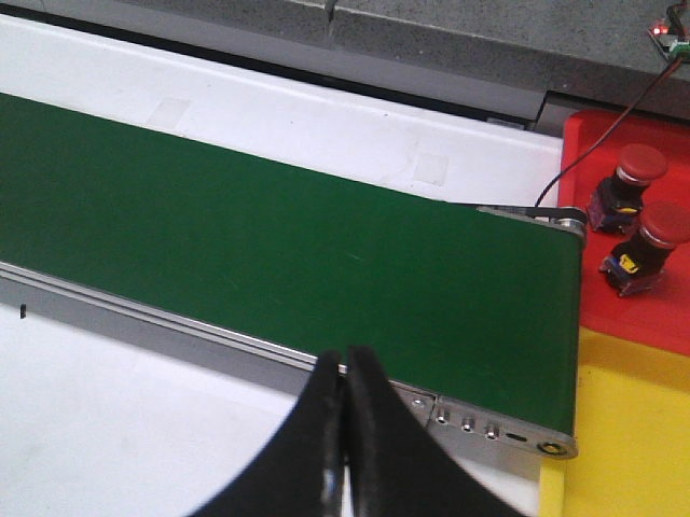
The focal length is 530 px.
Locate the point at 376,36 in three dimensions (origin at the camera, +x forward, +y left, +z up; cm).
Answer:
(51.9, -3.4, 20.4)

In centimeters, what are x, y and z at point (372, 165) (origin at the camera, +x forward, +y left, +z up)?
(51.9, -3.0, 7.9)

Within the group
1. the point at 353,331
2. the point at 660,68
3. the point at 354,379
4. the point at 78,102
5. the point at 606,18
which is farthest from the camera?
the point at 78,102

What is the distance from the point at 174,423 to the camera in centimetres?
35.8

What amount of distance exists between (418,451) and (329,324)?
258 millimetres

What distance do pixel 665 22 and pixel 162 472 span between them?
1.853 feet

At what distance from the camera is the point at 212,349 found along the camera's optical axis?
37.9cm

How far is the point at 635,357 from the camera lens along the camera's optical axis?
1.240 feet

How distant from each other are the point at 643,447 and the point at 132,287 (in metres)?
0.353

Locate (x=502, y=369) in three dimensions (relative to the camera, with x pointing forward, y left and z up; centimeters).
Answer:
(31.5, -9.5, -7.3)

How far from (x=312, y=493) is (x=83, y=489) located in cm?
33.3

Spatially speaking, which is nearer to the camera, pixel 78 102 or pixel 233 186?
pixel 233 186

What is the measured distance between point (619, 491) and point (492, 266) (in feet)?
0.531

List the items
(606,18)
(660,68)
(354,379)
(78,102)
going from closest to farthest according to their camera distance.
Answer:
(354,379)
(660,68)
(606,18)
(78,102)

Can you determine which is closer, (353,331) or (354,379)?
(354,379)

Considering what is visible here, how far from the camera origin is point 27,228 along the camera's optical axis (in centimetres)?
36.9

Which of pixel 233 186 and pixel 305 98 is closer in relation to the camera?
pixel 233 186

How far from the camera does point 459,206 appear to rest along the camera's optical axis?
0.391 meters

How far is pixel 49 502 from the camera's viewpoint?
12.89 inches

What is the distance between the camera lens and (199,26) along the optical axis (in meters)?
0.587

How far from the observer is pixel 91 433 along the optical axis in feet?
1.158

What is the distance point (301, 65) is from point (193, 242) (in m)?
0.303

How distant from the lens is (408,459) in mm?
72
